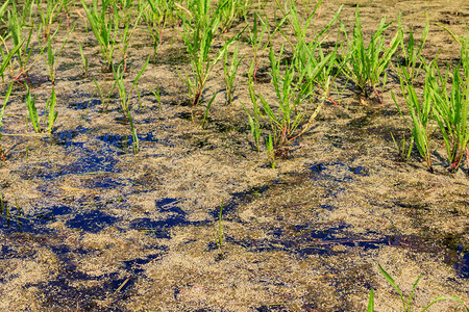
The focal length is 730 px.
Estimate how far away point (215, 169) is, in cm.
214.1
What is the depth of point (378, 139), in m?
2.291
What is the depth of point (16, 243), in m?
1.829
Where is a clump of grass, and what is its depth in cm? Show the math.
Position in the image: (418, 115)
Opposite edges: (405, 71), (430, 171)
Size in pixels = √((430 - 405)² + (171 - 71)²) = 103 px
True size ≈ 30.0 cm
Distance = focal length × true size / size in pixels = 730 × 30.0 / 103 = 212.6 cm
